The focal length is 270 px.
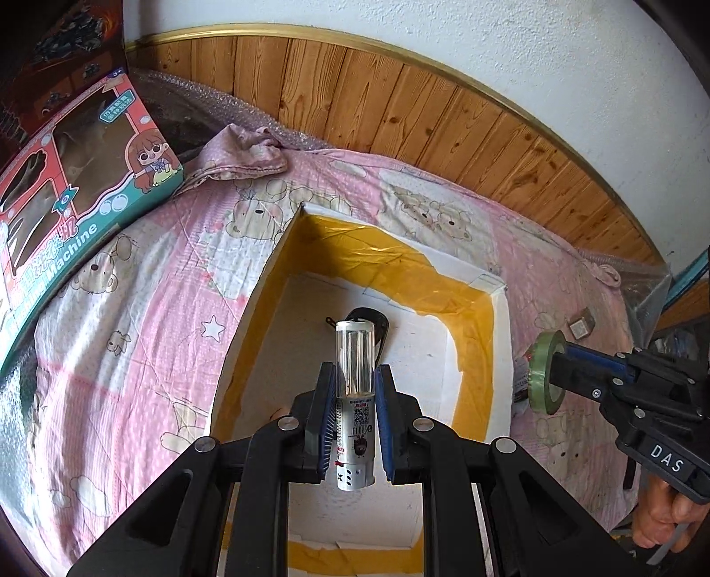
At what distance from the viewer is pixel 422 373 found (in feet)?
1.04

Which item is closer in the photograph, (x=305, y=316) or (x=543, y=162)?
(x=305, y=316)

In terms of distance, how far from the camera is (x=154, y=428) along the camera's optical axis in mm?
207

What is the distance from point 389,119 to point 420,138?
0.217 feet

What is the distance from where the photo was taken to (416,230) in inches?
16.53

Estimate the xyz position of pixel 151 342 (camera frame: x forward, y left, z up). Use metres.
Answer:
(0.244, 0.230, -0.048)

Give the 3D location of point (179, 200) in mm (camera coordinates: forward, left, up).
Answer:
(299, 241, 137)

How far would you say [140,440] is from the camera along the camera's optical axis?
0.638 feet

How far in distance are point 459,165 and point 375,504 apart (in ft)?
1.83

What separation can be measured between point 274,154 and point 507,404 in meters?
0.46

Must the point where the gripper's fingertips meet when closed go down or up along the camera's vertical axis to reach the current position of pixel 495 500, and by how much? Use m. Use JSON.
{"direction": "down", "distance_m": 0.018}

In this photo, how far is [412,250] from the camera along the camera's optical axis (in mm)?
249

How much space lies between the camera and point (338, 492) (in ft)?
0.77

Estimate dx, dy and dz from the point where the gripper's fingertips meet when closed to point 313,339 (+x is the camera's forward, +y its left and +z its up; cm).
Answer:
(16.6, 4.6, -0.8)

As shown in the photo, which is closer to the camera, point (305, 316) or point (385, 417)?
point (385, 417)

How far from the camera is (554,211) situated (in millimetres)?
492

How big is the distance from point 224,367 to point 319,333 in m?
0.15

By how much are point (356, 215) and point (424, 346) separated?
0.701 ft

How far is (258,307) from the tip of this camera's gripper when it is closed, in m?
0.12

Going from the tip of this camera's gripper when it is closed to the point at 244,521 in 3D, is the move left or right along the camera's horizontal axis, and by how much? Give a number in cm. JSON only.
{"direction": "left", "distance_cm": 2.4}

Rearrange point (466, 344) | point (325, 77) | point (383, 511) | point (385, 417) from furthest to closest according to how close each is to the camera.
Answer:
point (325, 77), point (466, 344), point (383, 511), point (385, 417)

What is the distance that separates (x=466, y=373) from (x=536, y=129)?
443mm

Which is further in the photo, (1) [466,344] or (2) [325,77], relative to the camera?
(2) [325,77]

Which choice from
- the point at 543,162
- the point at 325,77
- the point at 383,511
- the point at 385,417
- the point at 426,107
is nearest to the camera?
the point at 385,417

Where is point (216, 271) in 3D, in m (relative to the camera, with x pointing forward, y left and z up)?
(0.304, 0.170, 0.035)

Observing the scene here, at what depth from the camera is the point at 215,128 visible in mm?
382

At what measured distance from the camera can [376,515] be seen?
228 mm
